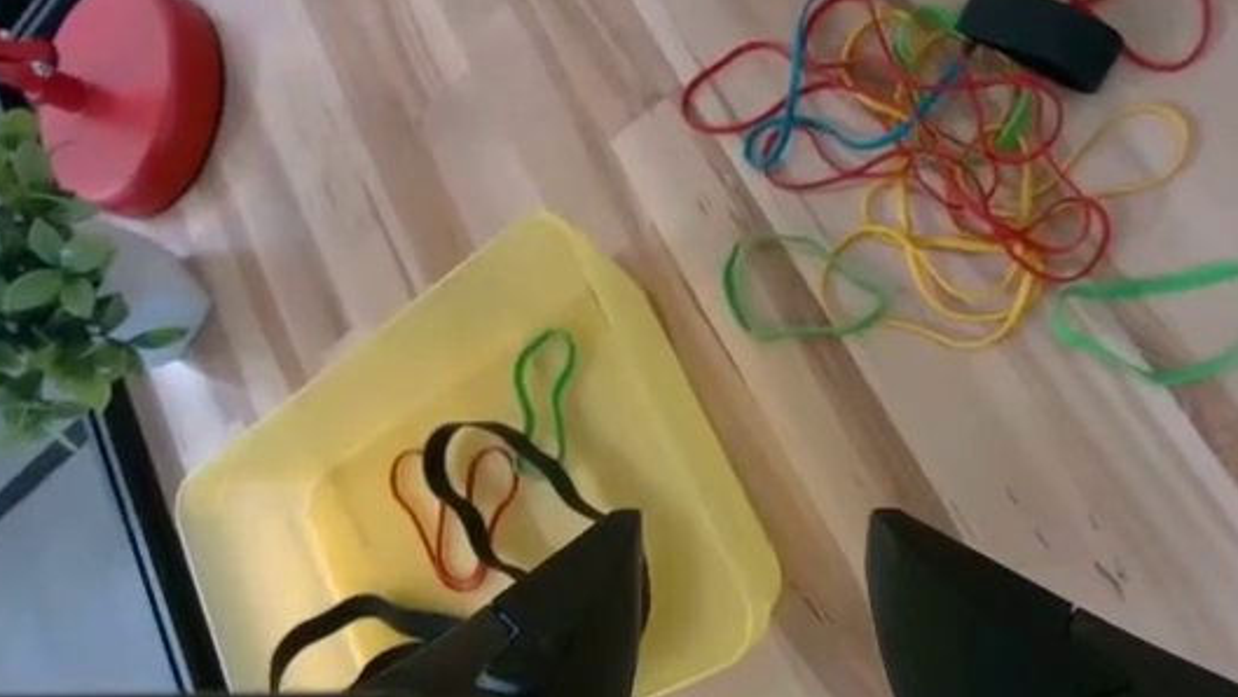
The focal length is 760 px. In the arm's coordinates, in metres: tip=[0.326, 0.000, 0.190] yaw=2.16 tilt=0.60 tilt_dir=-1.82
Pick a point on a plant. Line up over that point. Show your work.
Plant: at (43, 354)
Going straight down, the gripper lands at: (946, 504)
Error right in the picture ≈ -0.404 m
Error up in the picture ≈ 0.073 m
Picture right, in the arm's axes = (cos(yaw), sin(yaw)) = (cos(2.16), sin(2.16)) = (-0.556, 0.831)
Picture up, in the arm's axes = (-sin(yaw), cos(yaw)) = (-0.831, -0.556)
Move = error right · picture right + error up · picture up = -0.404 · (-0.556, 0.831) + 0.073 · (-0.831, -0.556) = (0.164, -0.376) m
Goal = tip + move = (0.326, 0.000) + (0.164, -0.376) = (0.490, -0.376) m
Distance to move = √(0.164² + (-0.376)²) = 0.410 m
Lined up already (within 0.02 m)? 0.410 ≥ 0.02, so no
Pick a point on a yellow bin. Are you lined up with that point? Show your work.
Yellow bin: at (298, 532)
Going straight down, the gripper lands at: (946, 504)
Error right in the picture ≈ -0.344 m
Error up in the picture ≈ -0.018 m
Picture right, in the arm's axes = (cos(yaw), sin(yaw)) = (cos(2.16), sin(2.16)) = (-0.556, 0.831)
Picture up, in the arm's axes = (-sin(yaw), cos(yaw)) = (-0.831, -0.556)
Move = error right · picture right + error up · picture up = -0.344 · (-0.556, 0.831) + (-0.018) · (-0.831, -0.556) = (0.206, -0.276) m
Goal = tip + move = (0.326, 0.000) + (0.206, -0.276) = (0.532, -0.276) m
Distance to move = √(0.206² + (-0.276)²) = 0.344 m
Lined up (within 0.02 m)? 0.344 ≥ 0.02, so no
